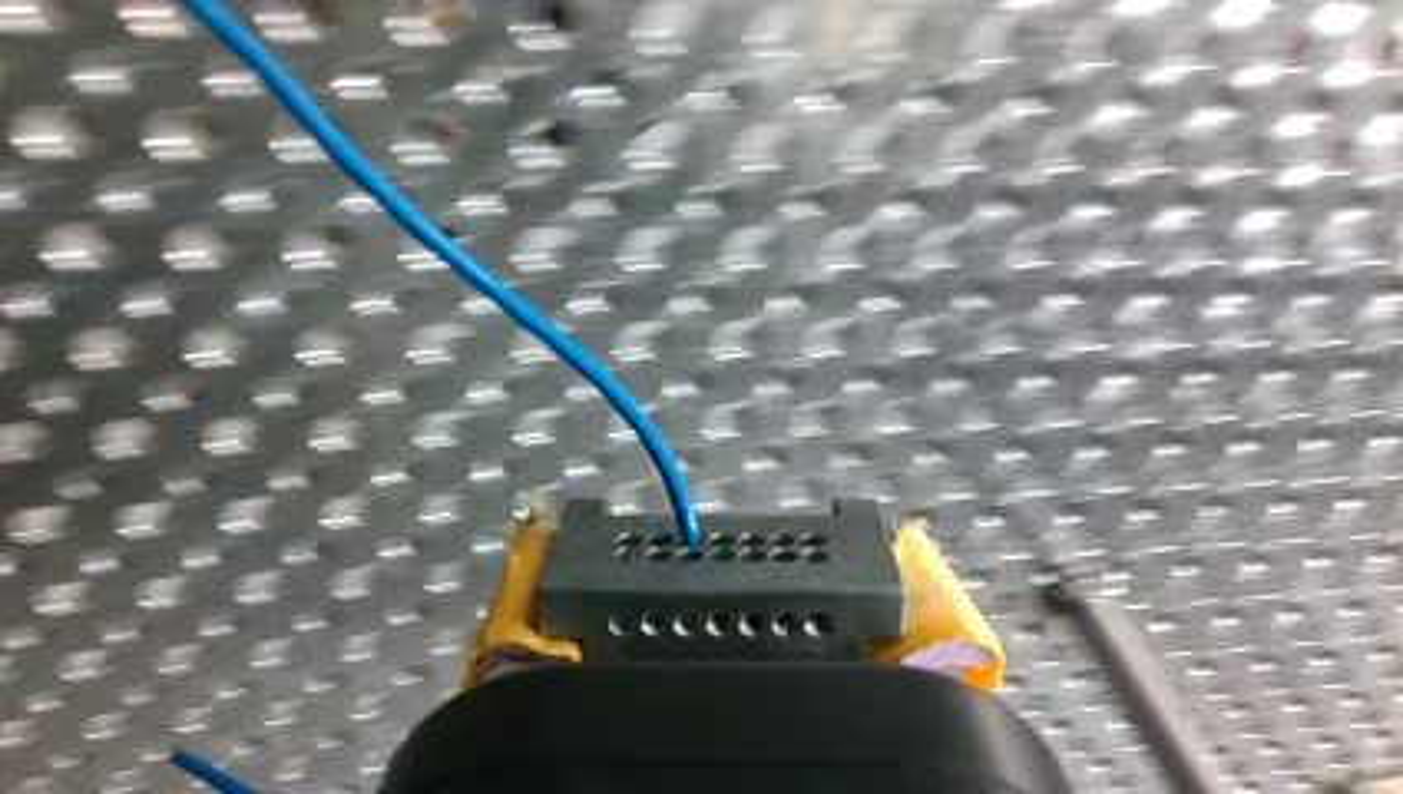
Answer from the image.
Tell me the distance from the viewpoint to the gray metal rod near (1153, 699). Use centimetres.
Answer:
Approximately 23.3 cm.
